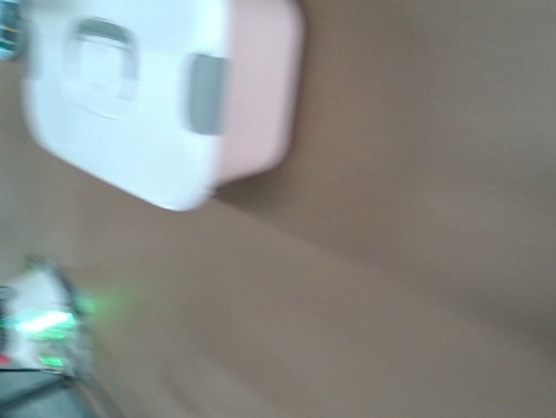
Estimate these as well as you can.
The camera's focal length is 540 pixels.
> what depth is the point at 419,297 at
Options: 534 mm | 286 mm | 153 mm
534 mm
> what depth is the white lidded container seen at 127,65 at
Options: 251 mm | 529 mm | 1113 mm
529 mm
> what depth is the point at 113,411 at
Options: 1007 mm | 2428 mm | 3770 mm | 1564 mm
1007 mm
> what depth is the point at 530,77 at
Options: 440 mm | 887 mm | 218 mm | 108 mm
440 mm
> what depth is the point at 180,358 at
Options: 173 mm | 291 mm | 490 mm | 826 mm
826 mm
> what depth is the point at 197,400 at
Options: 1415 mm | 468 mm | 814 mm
814 mm
